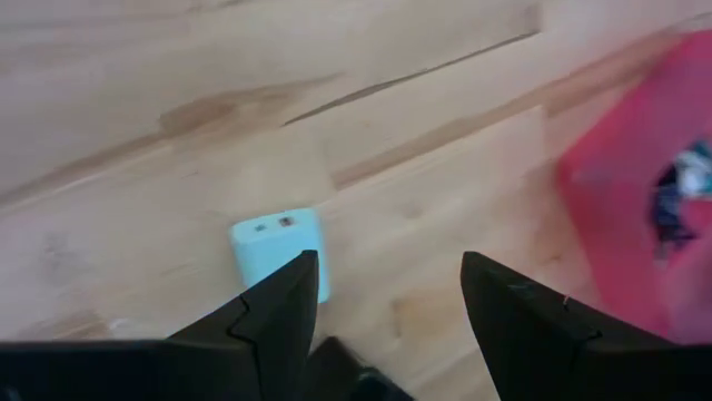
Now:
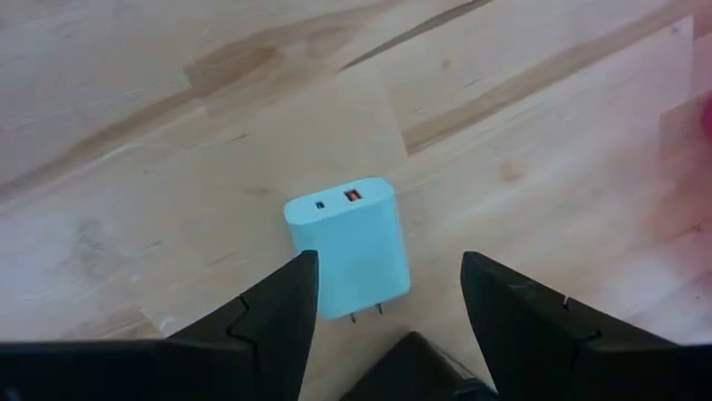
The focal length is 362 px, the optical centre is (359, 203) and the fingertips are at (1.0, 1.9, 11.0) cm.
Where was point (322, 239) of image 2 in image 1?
[260, 255]
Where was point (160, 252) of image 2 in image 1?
[118, 263]
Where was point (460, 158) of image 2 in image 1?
[375, 196]
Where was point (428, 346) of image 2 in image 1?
[345, 351]
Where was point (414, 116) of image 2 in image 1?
[340, 162]
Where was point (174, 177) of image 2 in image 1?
[137, 201]
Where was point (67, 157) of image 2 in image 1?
[44, 181]
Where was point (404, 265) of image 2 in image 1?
[325, 279]
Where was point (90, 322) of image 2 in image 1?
[44, 322]
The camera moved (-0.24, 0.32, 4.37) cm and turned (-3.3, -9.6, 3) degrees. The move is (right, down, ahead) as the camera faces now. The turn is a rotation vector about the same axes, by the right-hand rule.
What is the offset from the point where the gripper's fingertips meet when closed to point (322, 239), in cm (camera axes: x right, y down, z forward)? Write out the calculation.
Match in image 1: (260, 255)
Lens distortion: small
With the camera's turn undone = (260, 255) rotated by (3.3, 9.6, -3) degrees = (326, 236)
Shift in x = 326 - 322 = 4 px, too small to triangulate
Estimated depth ≈ 13.8 cm
Right of the camera = (x - centre x) · depth / focal length = (322 - 359) · 13.8 / 362 = -1.4 cm
Down from the camera = (y - centre y) · depth / focal length = (239 - 203) · 13.8 / 362 = 1.4 cm
Offset = (right, down, depth) - fingertips = (-1.4, 1.4, 13.8) - (1.0, 1.9, 11.0) = (-2.4, -0.5, 2.8) cm
If I closed now, would that point be between the fingertips? no
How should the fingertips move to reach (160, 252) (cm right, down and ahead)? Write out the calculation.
Match in image 1: (118, 263)
Lens distortion: small
With the camera's turn undone = (118, 263) rotated by (3.3, 9.6, -3) degrees = (201, 247)
Shift in x = 201 - 160 = 41 px
Pixels from centre = 201 - 359 = -158 px
Depth = (focal length · move right - pixels from centre · move ahead) / shift = (362 · (-0.24) - (-158) · 4.37) / 41 = (-86.88 - (-690.46)) / 41 = 603.58 / 41 = 14.7 cm
Right of the camera = (x - centre x) · depth / focal length = (160 - 359) · 14.7 / 362 = -8.1 cm
Down from the camera = (y - centre y) · depth / focal length = (252 - 203) · 14.7 / 362 = 2.0 cm
Offset = (right, down, depth) - fingertips = (-8.1, 2.0, 14.7) - (1.0, 1.9, 11.0) = (-9.1, 0.1, 3.7) cm
If I closed now, would that point be between the fingertips? no
